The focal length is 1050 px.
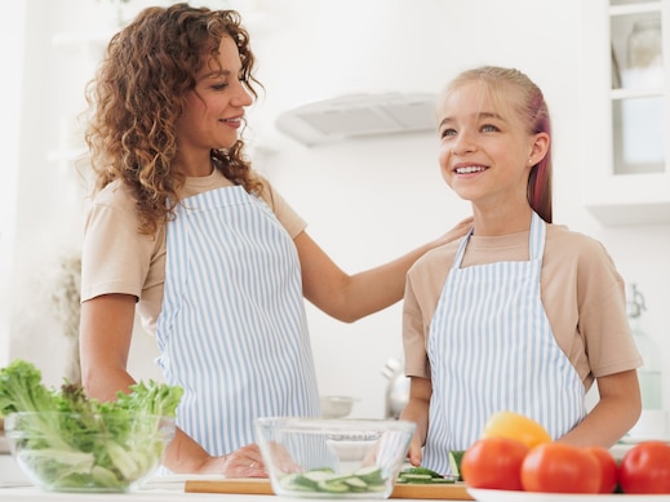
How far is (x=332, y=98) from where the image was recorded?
8.52 feet

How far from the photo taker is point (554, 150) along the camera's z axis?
2715 mm

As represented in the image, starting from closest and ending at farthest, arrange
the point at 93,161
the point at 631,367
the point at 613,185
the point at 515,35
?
1. the point at 631,367
2. the point at 93,161
3. the point at 613,185
4. the point at 515,35

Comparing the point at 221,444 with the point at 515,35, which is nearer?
the point at 221,444

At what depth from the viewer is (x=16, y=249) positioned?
309cm

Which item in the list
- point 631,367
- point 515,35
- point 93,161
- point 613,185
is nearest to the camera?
point 631,367

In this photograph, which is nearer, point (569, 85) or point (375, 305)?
point (375, 305)

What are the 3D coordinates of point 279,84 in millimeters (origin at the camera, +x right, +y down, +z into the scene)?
(-162, -485, 3051)

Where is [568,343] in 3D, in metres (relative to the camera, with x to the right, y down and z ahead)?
(0.32, 0.13, 1.43)

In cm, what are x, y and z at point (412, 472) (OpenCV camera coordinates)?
(8, 24, 112)

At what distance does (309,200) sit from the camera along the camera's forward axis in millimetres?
2975

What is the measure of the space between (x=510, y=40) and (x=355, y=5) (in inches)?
18.5

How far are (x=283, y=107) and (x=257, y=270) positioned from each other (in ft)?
4.78

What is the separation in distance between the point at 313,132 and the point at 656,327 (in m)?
1.04

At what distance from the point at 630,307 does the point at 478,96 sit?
117 cm

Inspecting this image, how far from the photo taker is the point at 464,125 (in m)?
1.55

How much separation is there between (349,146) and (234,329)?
1428 mm

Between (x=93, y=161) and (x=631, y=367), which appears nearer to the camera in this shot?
(x=631, y=367)

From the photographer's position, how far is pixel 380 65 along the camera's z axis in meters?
2.58

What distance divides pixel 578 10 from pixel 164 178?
4.90 ft

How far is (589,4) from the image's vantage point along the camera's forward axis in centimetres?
244

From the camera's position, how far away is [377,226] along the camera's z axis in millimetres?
2899

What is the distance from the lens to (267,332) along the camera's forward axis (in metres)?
1.62
